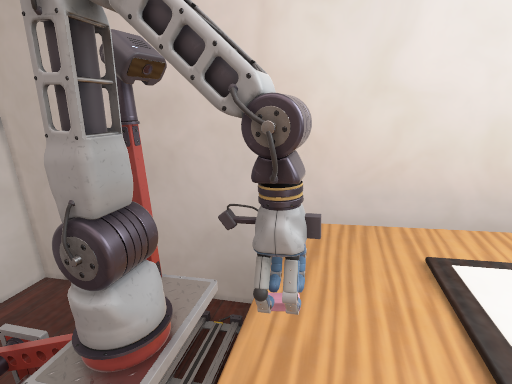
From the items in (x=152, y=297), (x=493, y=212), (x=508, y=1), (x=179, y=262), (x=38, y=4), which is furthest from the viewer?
(x=179, y=262)

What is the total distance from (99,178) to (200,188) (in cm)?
140.7

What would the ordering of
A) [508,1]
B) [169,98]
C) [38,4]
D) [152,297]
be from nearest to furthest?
[38,4] < [152,297] < [508,1] < [169,98]

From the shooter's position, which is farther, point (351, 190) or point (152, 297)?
point (351, 190)

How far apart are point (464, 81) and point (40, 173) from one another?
2.74 metres

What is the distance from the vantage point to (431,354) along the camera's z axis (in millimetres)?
623

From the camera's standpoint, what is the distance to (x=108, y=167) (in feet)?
1.46

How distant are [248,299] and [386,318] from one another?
1361mm

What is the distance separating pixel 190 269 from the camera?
2.03 meters

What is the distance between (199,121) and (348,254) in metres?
1.14

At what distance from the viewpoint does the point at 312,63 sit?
146.7cm

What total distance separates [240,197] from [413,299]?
3.758 feet

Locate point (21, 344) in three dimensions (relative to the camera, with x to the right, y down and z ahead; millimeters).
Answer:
(-653, 425, 797)

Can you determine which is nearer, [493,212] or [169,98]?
[493,212]

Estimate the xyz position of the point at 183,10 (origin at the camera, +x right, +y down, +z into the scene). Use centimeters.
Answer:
(-8.1, -20.3, 32.1)

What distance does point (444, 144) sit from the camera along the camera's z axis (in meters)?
1.41

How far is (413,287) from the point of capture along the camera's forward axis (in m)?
0.85

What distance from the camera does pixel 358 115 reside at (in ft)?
4.85

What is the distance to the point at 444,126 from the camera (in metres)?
1.39

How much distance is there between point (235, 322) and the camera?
1750 millimetres

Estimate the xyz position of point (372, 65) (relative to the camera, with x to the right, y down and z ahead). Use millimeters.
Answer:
(570, -619, 1401)

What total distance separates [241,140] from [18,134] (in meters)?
1.72

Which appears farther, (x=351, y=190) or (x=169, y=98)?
(x=169, y=98)
